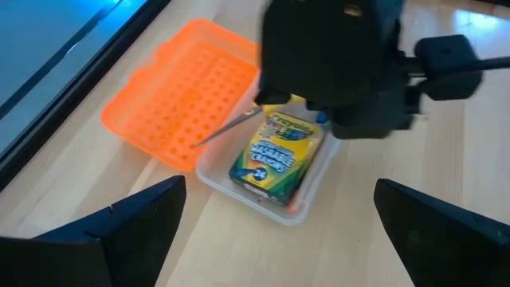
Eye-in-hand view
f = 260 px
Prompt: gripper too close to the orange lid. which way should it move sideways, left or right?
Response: right

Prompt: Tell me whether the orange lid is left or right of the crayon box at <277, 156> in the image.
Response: left

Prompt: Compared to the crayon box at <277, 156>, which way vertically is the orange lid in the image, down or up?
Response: up

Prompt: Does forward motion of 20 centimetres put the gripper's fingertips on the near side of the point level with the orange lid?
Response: yes

